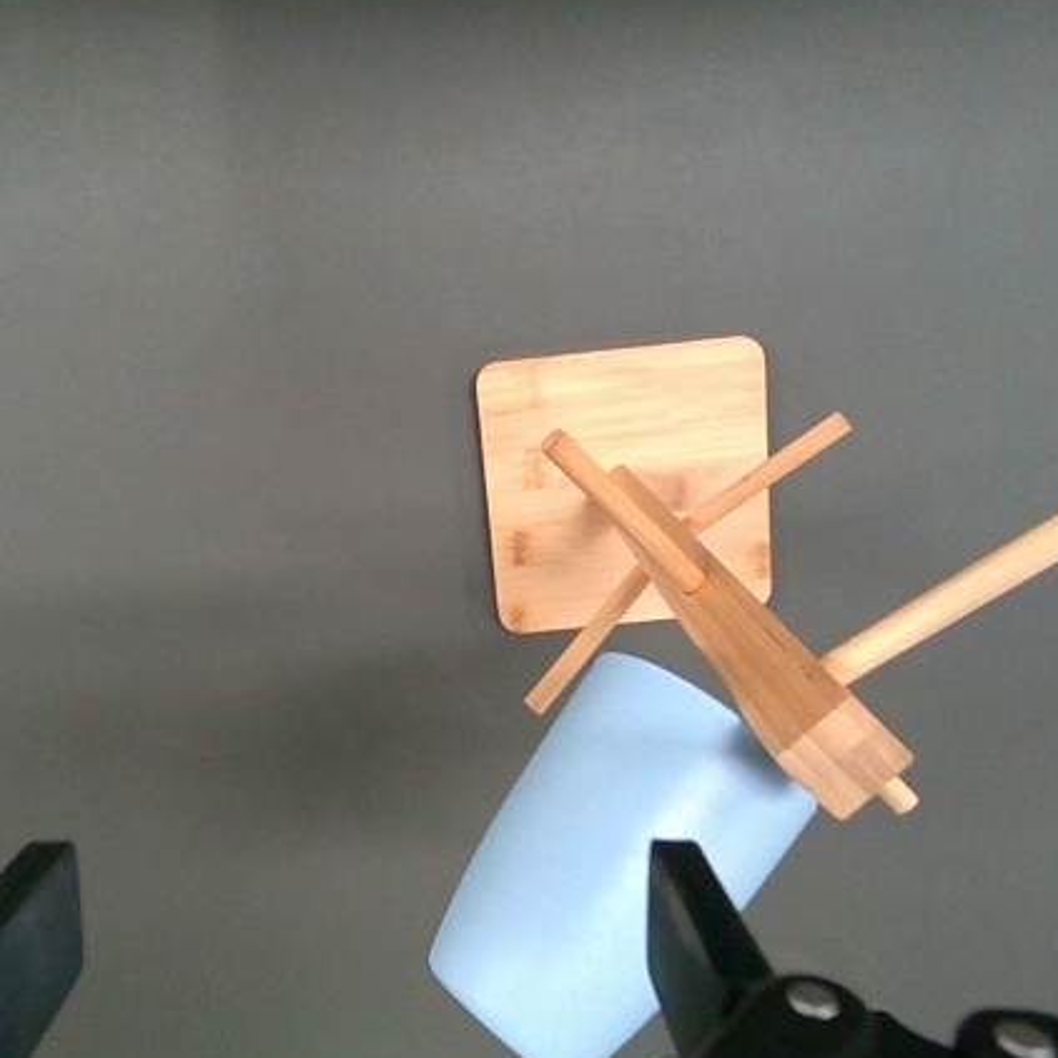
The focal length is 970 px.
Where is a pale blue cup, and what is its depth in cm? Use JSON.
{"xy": [643, 760], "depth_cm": 26.8}
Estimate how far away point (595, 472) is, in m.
0.316
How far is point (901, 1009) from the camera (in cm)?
64.0
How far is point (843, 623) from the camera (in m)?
0.582
